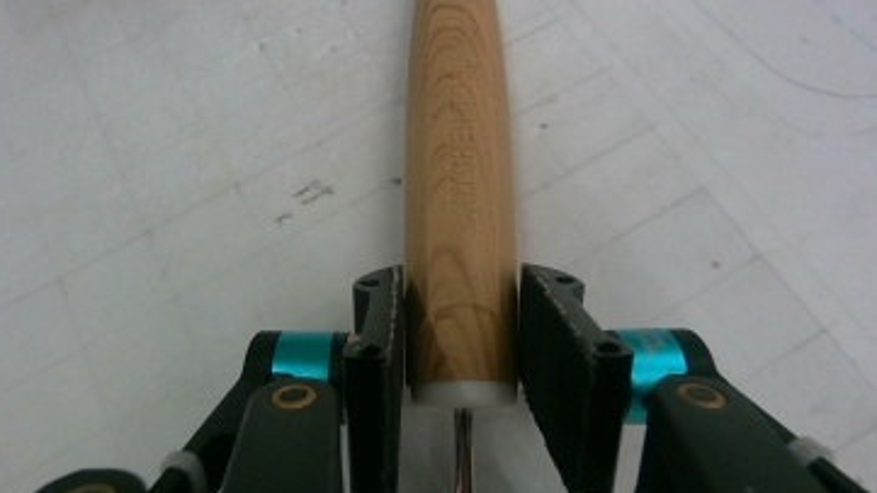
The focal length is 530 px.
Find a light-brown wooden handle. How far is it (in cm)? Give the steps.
Pixel: (460, 207)
Edges: (406, 204), (513, 204)
Apparent size = 513 - 406 = 107 px
True size: about 2.0 cm
Distance = focal length * true size / apparent size = 530 * 2.0 / 107 = 9.9 cm
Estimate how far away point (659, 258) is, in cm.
12.0
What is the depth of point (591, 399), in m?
0.068
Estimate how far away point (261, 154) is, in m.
0.134
